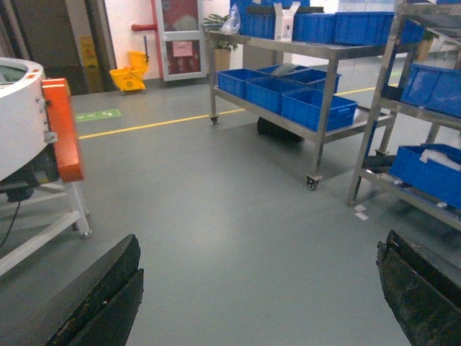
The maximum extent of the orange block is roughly 422 millimetres.
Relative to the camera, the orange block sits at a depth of 1155 millimetres.
